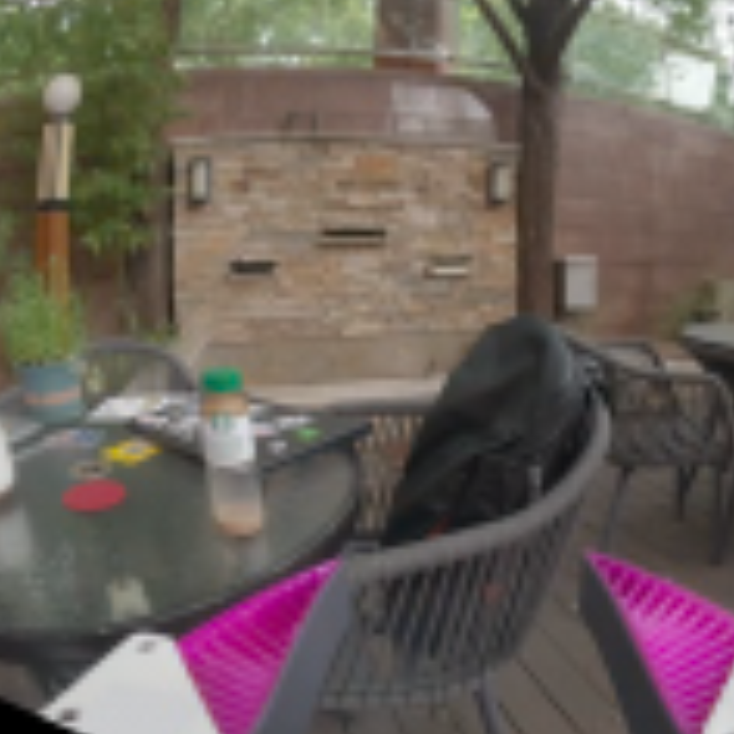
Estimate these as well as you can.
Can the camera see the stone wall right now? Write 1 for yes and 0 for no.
1
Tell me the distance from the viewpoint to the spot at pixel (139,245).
10.5 ft.
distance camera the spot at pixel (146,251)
11.0 ft.
